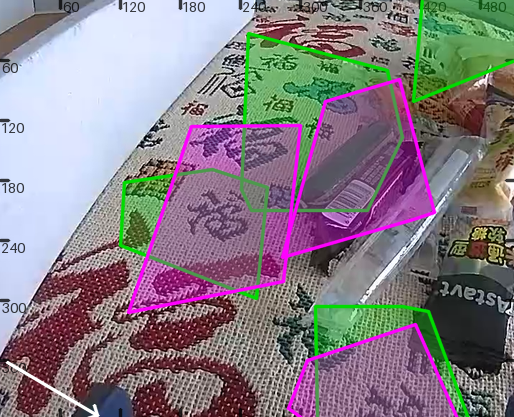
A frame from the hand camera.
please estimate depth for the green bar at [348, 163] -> About 24.1 cm
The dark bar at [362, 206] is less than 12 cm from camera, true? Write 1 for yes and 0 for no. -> 0
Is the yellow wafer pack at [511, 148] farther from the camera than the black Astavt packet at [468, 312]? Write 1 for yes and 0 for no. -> 1
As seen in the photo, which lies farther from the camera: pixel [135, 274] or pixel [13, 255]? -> Pixel [135, 274]
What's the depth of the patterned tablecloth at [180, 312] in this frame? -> About 19.0 cm
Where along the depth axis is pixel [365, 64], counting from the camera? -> About 39.2 cm
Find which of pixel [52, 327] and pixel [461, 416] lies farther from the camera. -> Pixel [52, 327]
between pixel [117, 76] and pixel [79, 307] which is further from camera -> Pixel [117, 76]
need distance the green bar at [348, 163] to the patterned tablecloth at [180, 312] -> About 12.2 cm
